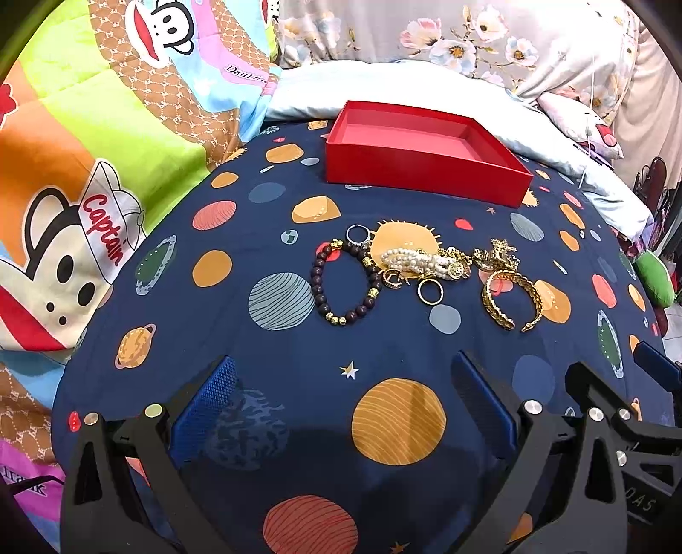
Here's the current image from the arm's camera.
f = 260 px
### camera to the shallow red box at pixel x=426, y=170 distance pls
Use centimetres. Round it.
25 cm

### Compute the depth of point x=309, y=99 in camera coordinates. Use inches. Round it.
17 in

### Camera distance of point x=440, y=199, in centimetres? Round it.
26 cm

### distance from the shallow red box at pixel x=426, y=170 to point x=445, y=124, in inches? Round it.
10 in

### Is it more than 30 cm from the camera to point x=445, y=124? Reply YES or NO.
YES

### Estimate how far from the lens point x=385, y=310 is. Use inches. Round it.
7 in

